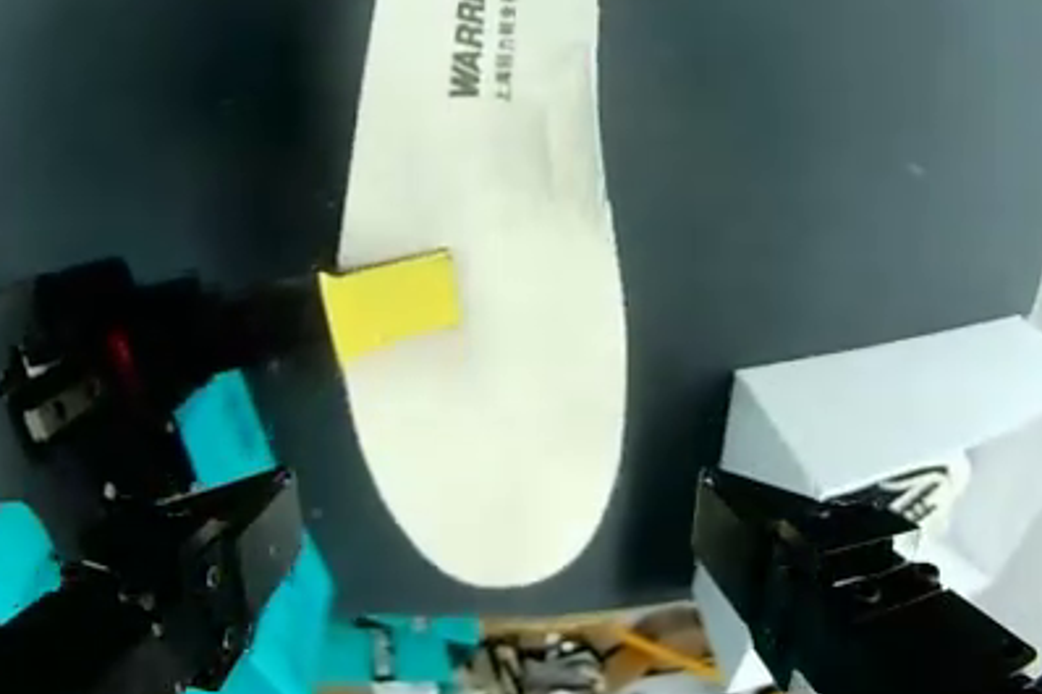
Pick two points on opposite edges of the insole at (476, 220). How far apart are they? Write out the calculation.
Real size ≈ 7.5 cm
Edges: (345, 226), (609, 214)
Size in pixels = √((609 - 345)² + (226 - 214)²) = 264 px
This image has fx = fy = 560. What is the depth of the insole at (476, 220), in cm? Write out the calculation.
Depth = focal length × real size / size in pixels = 560 × 7.5 / 264 = 15.9 cm
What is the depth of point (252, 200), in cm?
33.2
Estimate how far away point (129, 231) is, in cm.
33.6
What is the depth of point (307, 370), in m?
0.386
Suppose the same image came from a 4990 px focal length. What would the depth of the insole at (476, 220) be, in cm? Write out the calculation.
Depth = focal length × real size / size in pixels = 4990 × 7.5 / 264 = 141.8 cm
